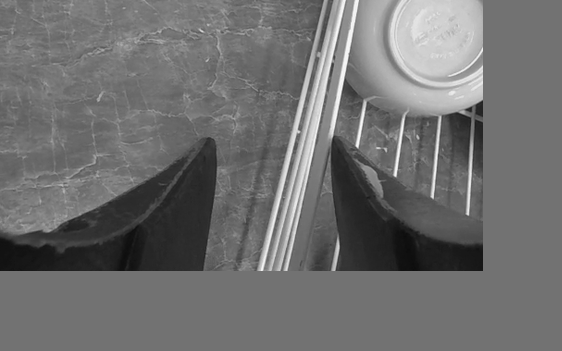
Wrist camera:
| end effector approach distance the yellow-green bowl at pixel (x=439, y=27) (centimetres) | 7.8 |
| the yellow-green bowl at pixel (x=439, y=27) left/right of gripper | right |
